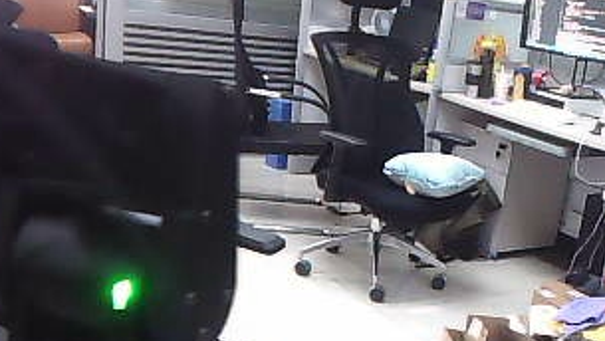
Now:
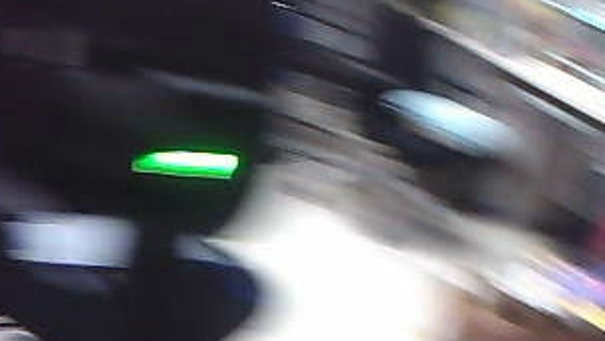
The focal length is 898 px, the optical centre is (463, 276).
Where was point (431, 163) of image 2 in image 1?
[418, 215]
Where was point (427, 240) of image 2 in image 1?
[421, 291]
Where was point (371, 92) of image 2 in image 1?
[353, 158]
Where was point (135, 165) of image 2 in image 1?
moved
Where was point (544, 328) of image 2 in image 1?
out of view
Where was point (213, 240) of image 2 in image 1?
moved
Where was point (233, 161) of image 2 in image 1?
moved
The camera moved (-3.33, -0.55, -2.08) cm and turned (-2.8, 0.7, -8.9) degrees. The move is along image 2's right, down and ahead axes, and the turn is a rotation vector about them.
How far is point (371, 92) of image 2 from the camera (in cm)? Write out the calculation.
Same point in image 1: (353, 158)
Lens distortion: small
With the camera's turn undone = (353, 158) rotated by (2.8, -0.7, 8.9) degrees = (364, 96)
Disparity in x = 364 - 371 = -7 px, too small to triangulate
Depth ≈ 389.7 cm
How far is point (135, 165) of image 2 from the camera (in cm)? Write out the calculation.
Same point in image 1: it moved, so can't triangulate
Depth ≈ 37.1 cm
